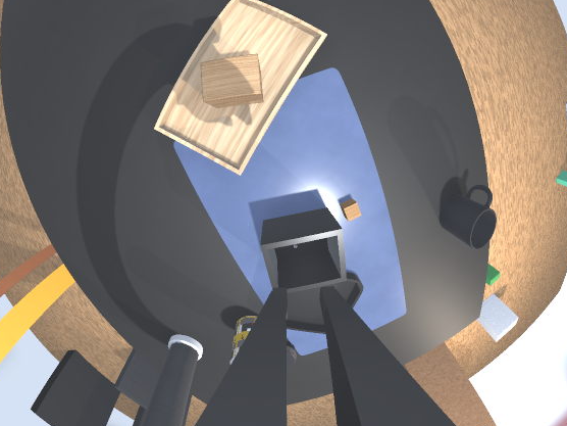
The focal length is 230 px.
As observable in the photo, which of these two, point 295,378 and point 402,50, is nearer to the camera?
point 402,50

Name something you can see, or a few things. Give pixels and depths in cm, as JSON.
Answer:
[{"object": "mug", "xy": [465, 216], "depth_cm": 31.4}, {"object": "bin", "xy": [306, 256], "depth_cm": 38.6}, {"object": "block", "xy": [350, 209], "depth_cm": 34.8}, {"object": "tray", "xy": [245, 121], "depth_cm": 31.6}]

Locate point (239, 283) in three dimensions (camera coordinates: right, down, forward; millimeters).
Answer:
(-84, 134, 413)

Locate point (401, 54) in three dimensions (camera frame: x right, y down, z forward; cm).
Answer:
(20.2, -26.7, 28.6)

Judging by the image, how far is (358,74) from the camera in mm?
300

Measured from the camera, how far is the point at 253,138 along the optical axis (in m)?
0.326

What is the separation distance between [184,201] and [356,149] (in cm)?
29.4

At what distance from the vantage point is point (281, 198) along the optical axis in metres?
0.362

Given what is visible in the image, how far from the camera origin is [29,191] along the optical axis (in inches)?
12.64

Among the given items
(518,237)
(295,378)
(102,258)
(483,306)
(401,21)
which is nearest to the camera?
(401,21)

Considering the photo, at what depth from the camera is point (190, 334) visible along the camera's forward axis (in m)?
0.462

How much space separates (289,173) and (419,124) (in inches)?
9.76

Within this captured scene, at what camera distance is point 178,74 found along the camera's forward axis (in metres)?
0.286

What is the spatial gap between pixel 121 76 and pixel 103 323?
2.090m

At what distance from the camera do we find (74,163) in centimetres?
31.6

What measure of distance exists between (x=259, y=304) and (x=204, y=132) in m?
0.336

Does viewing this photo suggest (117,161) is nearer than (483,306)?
Yes

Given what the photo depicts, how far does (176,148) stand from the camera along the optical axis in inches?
12.83
